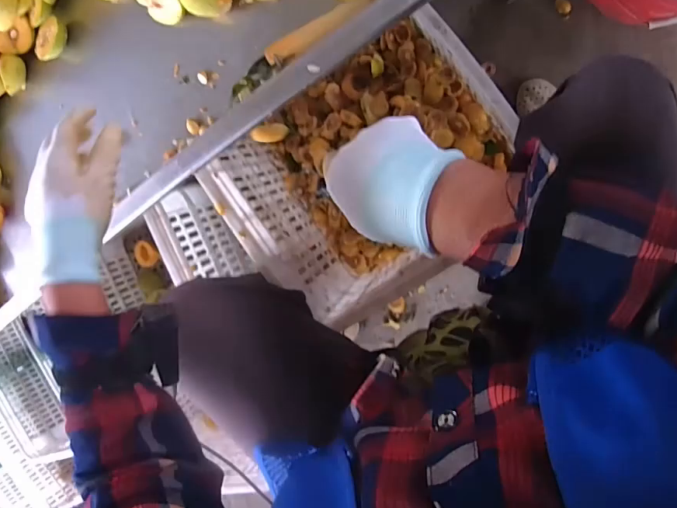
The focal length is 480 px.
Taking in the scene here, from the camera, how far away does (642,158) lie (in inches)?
9.91

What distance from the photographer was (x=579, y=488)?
0.169 meters

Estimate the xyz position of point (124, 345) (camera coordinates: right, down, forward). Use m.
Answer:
(-0.159, 0.073, 0.332)

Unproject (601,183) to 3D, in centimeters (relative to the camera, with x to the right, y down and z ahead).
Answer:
(16.2, -3.7, 25.6)

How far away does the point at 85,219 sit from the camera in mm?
325

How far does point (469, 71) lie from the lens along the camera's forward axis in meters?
0.476

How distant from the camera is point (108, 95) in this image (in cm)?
47.8

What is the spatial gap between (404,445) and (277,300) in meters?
0.238

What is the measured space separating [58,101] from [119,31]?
13.4 centimetres

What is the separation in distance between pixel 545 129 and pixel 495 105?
7.67 inches

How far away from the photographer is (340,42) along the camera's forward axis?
0.341 m

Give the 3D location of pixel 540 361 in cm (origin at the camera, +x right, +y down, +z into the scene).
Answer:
(12.4, 6.5, 26.5)

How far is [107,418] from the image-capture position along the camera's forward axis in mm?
319

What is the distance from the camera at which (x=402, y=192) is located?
0.973ft

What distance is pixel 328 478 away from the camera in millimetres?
290
